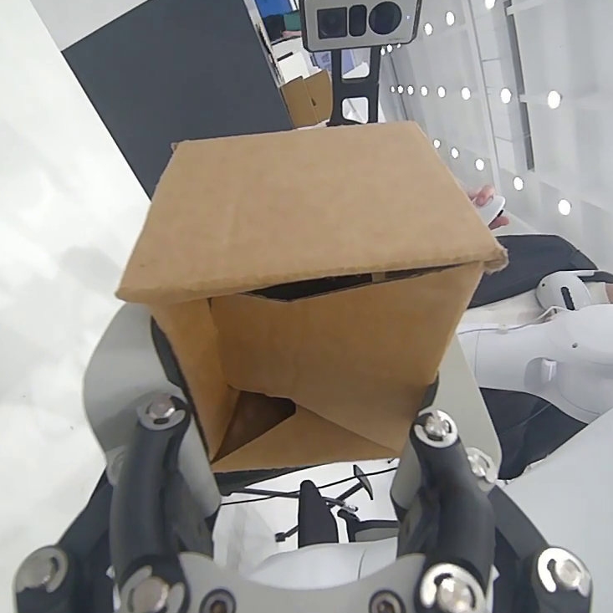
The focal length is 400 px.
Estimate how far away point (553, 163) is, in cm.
522.7
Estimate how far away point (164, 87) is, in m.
0.992
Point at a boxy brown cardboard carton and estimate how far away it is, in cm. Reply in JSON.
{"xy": [281, 255], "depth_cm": 8.6}
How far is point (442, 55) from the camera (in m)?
6.271
